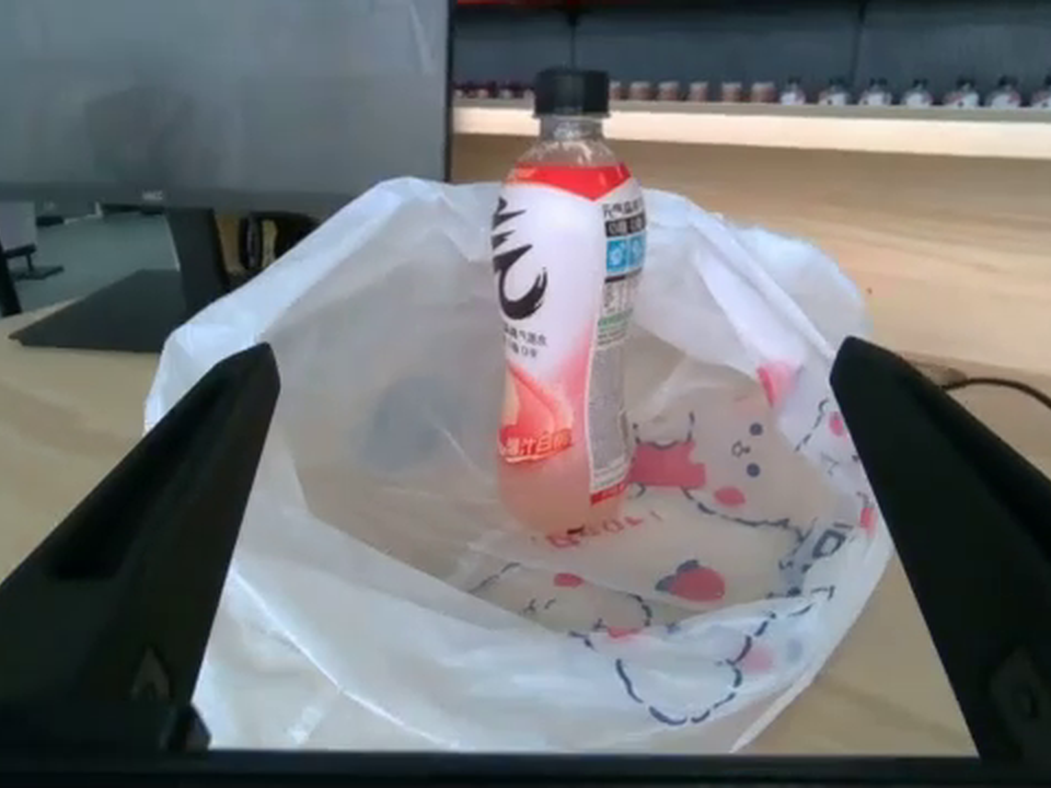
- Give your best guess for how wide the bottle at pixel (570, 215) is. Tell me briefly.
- 55mm
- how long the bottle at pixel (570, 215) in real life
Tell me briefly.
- I make the bottle at pixel (570, 215) about 200mm.
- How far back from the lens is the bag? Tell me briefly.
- I'd estimate 253mm.
